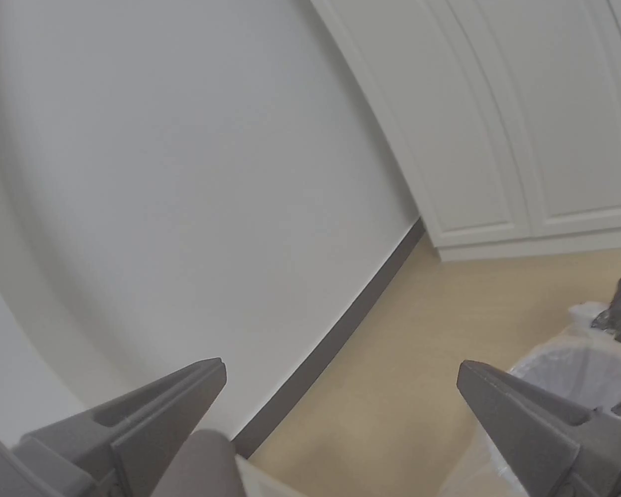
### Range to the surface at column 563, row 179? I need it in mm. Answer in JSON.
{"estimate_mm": 519}

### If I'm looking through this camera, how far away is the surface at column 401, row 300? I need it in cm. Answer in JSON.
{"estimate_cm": 97.6}

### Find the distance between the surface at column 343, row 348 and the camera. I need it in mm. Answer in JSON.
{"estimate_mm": 925}

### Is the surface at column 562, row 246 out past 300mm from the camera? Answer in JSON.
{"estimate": true}

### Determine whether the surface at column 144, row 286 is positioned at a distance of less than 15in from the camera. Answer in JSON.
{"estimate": false}

